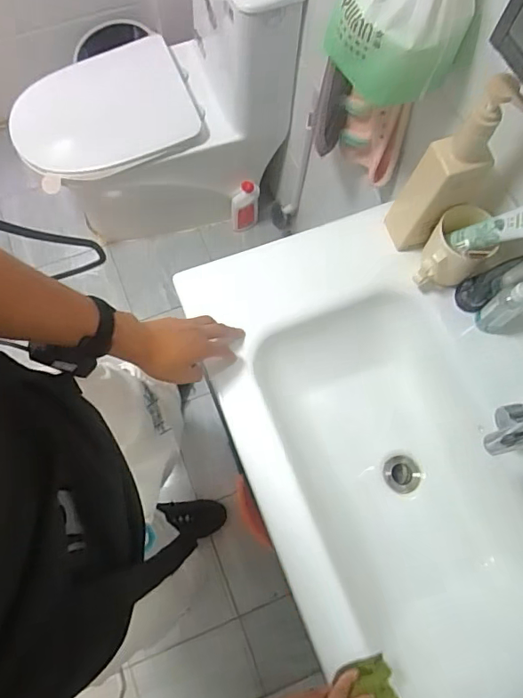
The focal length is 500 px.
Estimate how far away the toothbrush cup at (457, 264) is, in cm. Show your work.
Opposite edges: (414, 282), (489, 213)
Physical size ≈ 14.5 cm
Size in pixels = sqrt((489 - 414)^2 + (282 - 213)^2) = 102 px
Depth = focal length * physical size / size in pixels = 500 * 14.5 / 102 = 71.1 cm
